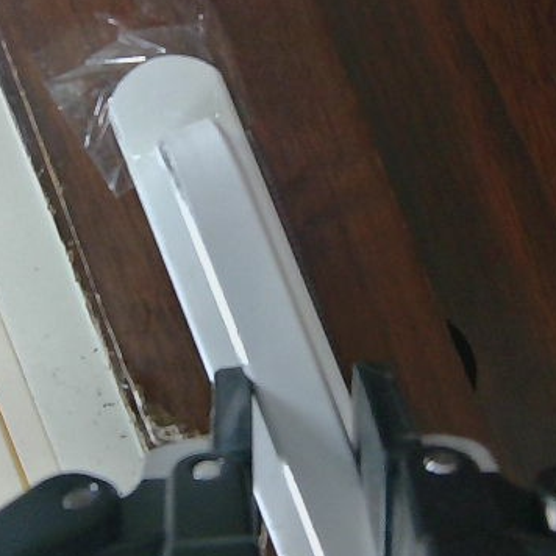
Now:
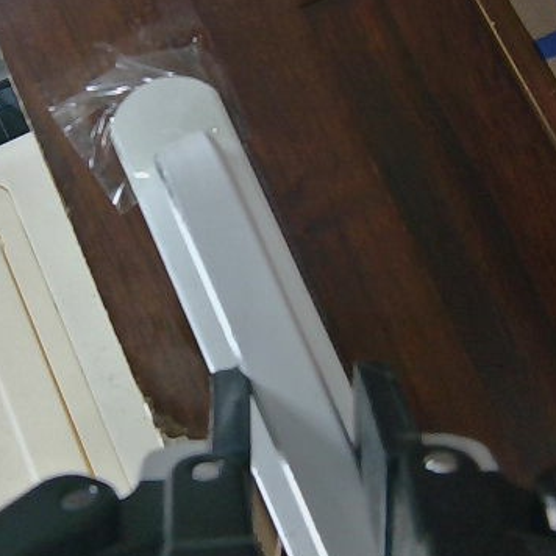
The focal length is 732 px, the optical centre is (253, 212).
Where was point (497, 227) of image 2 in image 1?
[538, 208]
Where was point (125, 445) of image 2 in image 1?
[70, 455]
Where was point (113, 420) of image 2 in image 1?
[55, 424]
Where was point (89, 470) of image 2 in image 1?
[25, 483]
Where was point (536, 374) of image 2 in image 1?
out of view
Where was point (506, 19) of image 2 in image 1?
out of view
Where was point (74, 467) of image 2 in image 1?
[5, 479]
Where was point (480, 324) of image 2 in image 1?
[508, 325]
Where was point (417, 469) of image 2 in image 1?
on the gripper
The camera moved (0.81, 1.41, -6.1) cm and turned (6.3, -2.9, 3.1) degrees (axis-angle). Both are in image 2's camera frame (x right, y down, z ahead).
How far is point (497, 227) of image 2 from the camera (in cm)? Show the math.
Match in image 1: (538, 208)
Lens distortion: small
Corrected for the turn = (538, 208) rotated by (-6.3, 2.9, -3.1) degrees = (584, 273)
Disparity in x = 584 - 497 = 87 px
Pixels from centre = 584 - 253 = 331 px
Depth = (focal length * move right - pixels from centre * move ahead) / disparity = (732 * 0.81 - 331 * (-6.1)) / 87 = (592.92 - (-2019.1)) / 87 = 2612.02 / 87 = 30.0 cm
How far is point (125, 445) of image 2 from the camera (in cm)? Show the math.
Match in image 1: (70, 455)
Lens distortion: small
Corrected for the turn = (70, 455) rotated by (-6.3, 2.9, -3.1) degrees = (118, 554)
Disparity in y = 554 - 445 = 109 px
Pixels from centre = 554 - 212 = 342 px
Depth = (focal length * move down - pixels from centre * move ahead) / disparity = (732 * 1.41 - 342 * (-6.1)) / 109 = (1032.12 - (-2086.2)) / 109 = 3118.32 / 109 = 28.6 cm
